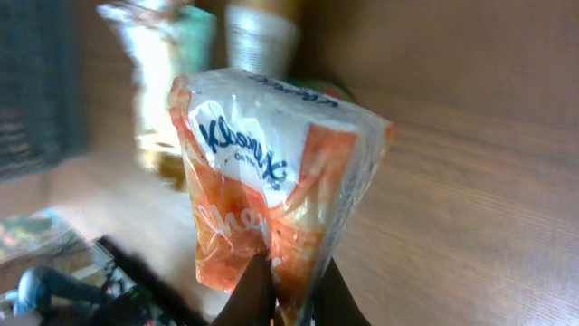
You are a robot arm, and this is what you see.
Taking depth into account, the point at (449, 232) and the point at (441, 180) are 1.5 inches apart.
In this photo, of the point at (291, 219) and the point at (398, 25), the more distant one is the point at (398, 25).
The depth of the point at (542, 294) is 7.3 inches.
